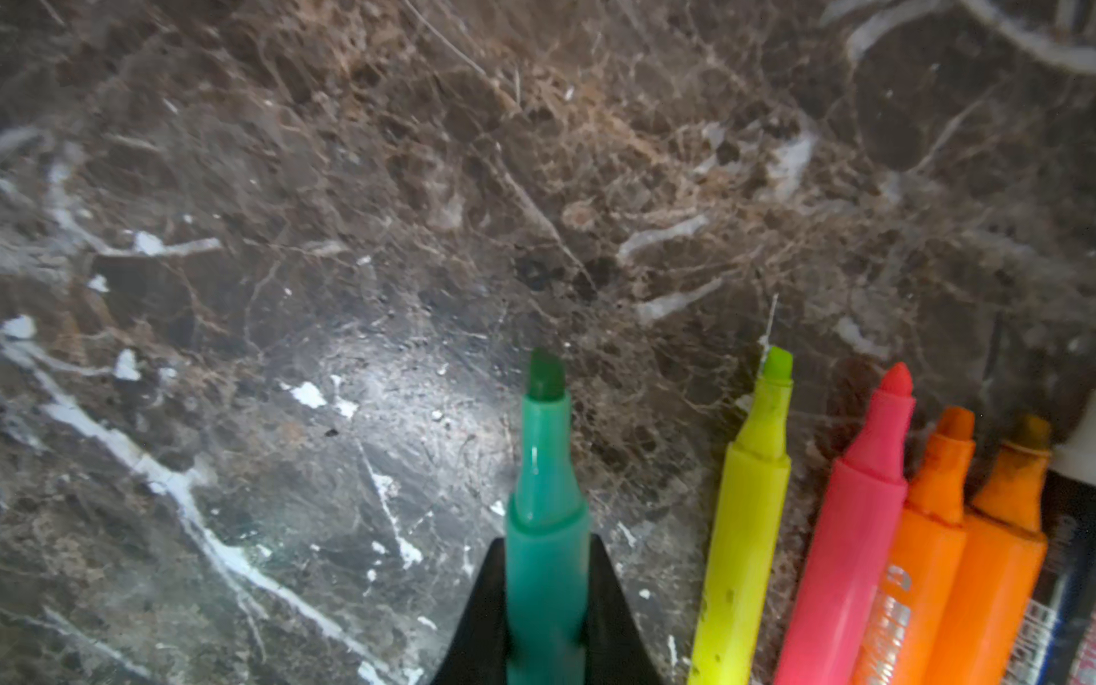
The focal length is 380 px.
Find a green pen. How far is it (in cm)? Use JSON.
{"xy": [549, 515], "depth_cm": 7.8}
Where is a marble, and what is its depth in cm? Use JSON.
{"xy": [325, 201], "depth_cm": 10.8}
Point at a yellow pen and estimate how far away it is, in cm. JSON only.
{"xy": [759, 464], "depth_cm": 9.7}
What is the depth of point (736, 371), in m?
0.105
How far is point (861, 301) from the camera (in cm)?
9.9
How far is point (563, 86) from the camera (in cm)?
9.7
